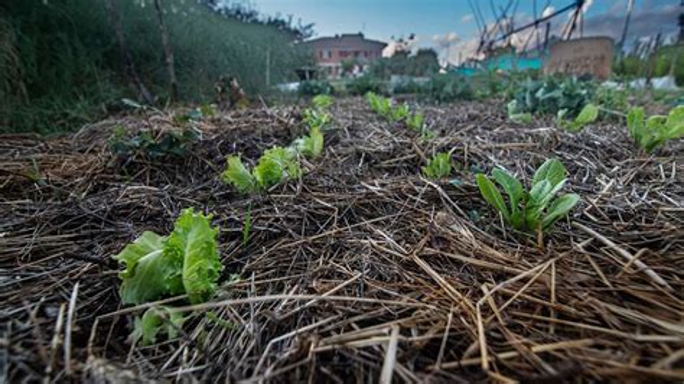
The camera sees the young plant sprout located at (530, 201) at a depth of 61.0 centimetres.
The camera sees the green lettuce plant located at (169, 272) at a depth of 51.5 centimetres.
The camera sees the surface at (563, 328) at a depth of 46.0 centimetres.
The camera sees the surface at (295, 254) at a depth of 60.1 centimetres.
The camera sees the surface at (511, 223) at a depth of 61.9 centimetres.
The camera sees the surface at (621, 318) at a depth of 46.2 centimetres.
